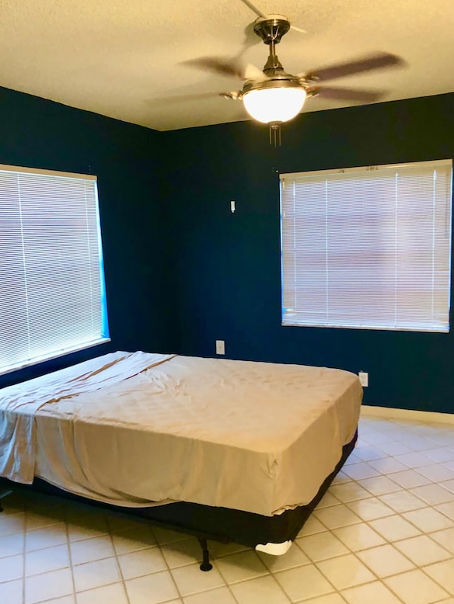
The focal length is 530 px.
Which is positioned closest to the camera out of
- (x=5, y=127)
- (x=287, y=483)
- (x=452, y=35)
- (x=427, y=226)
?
(x=287, y=483)

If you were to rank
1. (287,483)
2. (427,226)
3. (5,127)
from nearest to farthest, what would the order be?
(287,483) → (5,127) → (427,226)

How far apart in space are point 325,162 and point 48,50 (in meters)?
2.26

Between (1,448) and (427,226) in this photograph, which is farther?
(427,226)

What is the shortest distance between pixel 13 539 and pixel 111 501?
2.01 ft

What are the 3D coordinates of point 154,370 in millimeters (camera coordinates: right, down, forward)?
(-467, 442, 3380)

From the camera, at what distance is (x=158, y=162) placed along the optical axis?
186 inches

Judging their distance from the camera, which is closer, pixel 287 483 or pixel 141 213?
pixel 287 483

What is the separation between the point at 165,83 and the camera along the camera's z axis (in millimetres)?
3228

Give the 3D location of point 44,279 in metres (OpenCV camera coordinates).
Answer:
(-1.22, -0.15, 3.52)

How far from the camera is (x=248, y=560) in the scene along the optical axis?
242 cm

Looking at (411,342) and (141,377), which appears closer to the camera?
(141,377)

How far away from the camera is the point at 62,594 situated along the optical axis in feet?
7.27

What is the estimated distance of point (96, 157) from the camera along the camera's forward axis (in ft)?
13.0

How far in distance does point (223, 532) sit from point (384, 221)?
269 centimetres

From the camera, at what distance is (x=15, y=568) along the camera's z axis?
7.87 ft

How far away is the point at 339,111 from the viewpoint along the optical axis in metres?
4.07

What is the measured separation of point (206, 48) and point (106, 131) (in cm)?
162

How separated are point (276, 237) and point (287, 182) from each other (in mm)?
450

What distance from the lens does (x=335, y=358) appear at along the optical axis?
431 cm

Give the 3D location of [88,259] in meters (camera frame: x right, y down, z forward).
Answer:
(-1.03, -0.31, 3.92)

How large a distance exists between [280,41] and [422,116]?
5.70ft

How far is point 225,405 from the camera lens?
269cm
